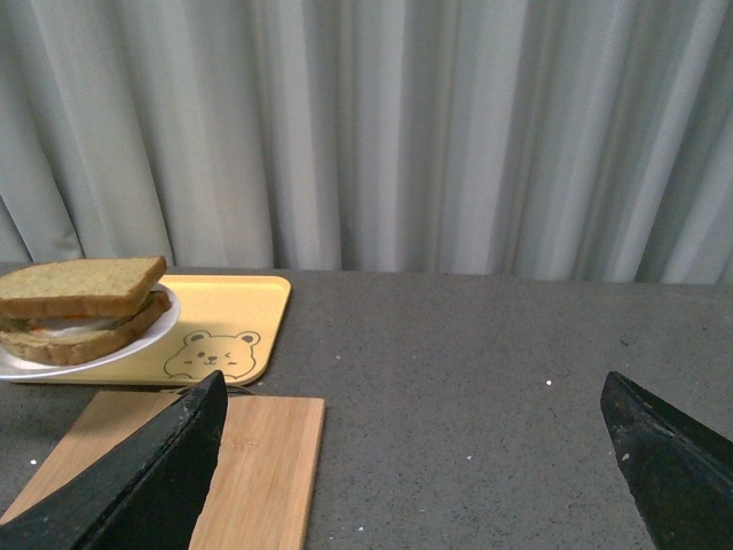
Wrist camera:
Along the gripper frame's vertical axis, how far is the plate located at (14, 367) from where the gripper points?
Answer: down 19.3 cm
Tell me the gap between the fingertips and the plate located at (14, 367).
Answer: 43.4 cm
